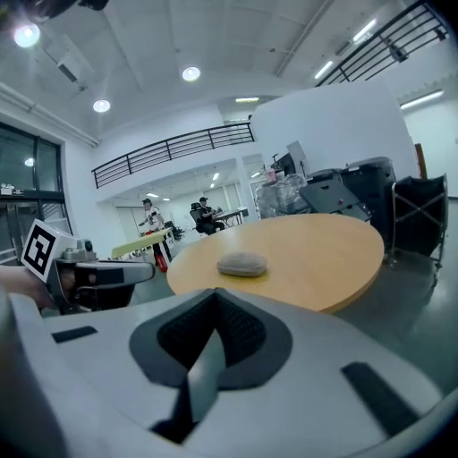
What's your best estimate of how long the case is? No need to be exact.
158 millimeters
